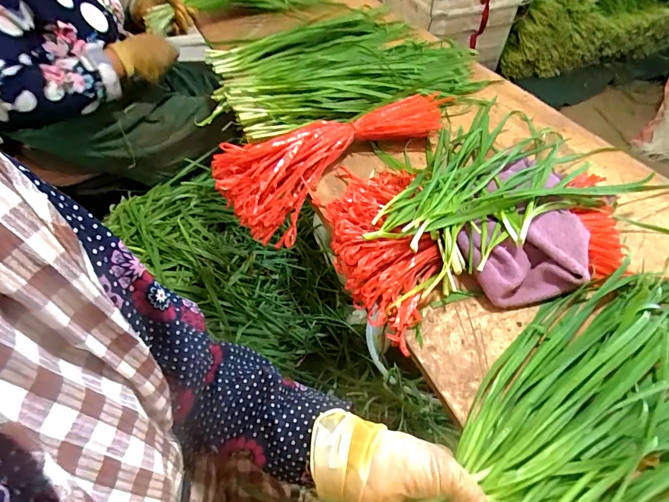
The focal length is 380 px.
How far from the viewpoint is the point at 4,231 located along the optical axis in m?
0.168

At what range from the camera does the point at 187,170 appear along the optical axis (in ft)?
3.189

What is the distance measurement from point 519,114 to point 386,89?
0.234 metres

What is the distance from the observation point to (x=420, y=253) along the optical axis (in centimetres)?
43.3

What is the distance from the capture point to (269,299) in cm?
81.6

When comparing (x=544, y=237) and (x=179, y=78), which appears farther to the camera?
(x=179, y=78)

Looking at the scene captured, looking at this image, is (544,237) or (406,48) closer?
(544,237)

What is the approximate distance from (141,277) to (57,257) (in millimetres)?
84

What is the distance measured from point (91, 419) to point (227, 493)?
27.4 centimetres

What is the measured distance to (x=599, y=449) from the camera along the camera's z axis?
31.3 cm

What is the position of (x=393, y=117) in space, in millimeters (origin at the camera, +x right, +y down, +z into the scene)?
(88, -198, 569)

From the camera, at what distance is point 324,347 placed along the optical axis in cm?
90.0

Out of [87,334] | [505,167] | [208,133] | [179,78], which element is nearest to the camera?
[87,334]

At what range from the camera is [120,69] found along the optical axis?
2.545 ft

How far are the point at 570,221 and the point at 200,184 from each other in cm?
77.0

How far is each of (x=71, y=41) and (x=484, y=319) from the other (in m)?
0.877

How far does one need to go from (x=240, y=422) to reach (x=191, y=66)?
3.410 feet

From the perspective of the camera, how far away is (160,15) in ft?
2.856

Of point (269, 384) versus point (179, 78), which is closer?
point (269, 384)

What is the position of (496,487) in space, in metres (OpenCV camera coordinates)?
(0.124, 0.181, 0.294)

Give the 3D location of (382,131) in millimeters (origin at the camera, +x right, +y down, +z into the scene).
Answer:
(72, -181, 578)

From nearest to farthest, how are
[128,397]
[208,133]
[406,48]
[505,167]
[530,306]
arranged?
[128,397], [530,306], [505,167], [406,48], [208,133]

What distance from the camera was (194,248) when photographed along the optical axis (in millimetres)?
769
